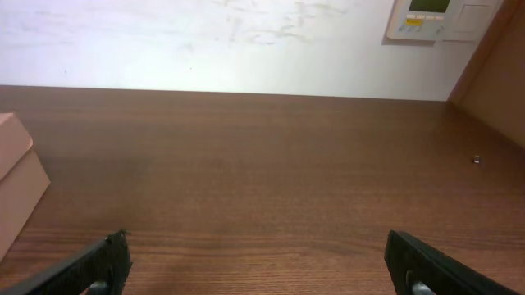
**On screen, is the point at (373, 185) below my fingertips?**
No.

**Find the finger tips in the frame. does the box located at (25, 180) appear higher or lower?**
Higher.

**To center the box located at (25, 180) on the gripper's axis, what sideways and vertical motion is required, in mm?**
Left: 259 mm / down: 83 mm.

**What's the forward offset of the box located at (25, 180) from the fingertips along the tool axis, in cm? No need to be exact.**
17 cm.

